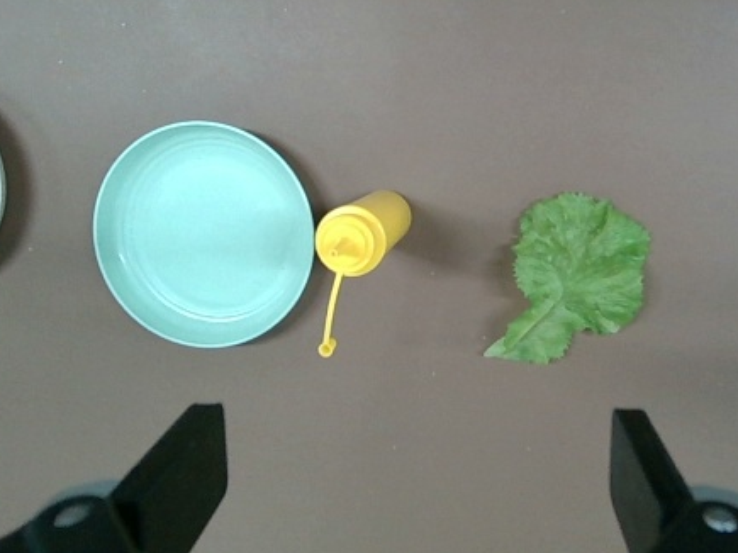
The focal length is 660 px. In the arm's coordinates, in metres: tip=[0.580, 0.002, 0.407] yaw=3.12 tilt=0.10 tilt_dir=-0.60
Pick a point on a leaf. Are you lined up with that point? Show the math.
Leaf: at (582, 250)
Where the gripper would land: (489, 224)
Offset right in the image: about 0.079 m
Offset up in the image: about -0.021 m
Image right, in the arm's axes = (cos(yaw), sin(yaw)) = (cos(3.12), sin(3.12)) = (-1.000, 0.022)
Image up, in the arm's axes = (-sin(yaw), cos(yaw)) = (-0.022, -1.000)
Move = offset right * image right + offset up * image up = 0.079 * (-1.000, 0.022) + (-0.021) * (-0.022, -1.000) = (-0.079, 0.023) m
Goal = tip + move = (0.580, 0.002) + (-0.079, 0.023) = (0.501, 0.025) m
Distance to move = sqrt((-0.079)^2 + 0.023^2) = 0.082 m
Lined up (within 0.02 m)? 0.082 >= 0.02, so no
